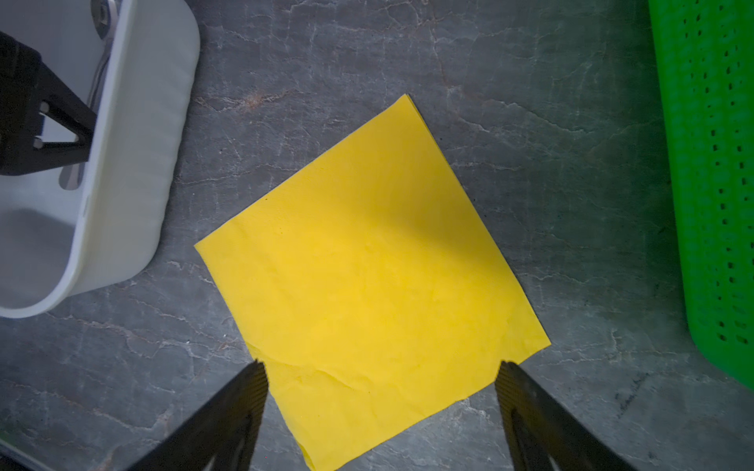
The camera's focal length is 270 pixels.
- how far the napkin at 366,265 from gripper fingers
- 109 millimetres
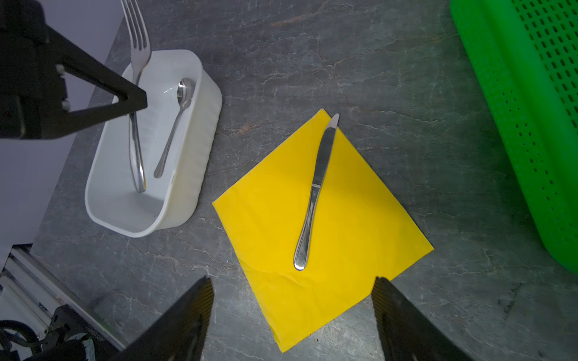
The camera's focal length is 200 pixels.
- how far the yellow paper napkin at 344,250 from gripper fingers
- 155 millimetres
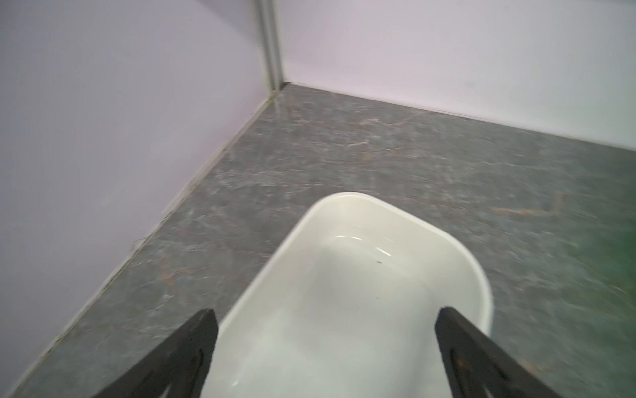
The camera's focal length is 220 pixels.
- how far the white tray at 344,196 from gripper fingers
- 151 millimetres
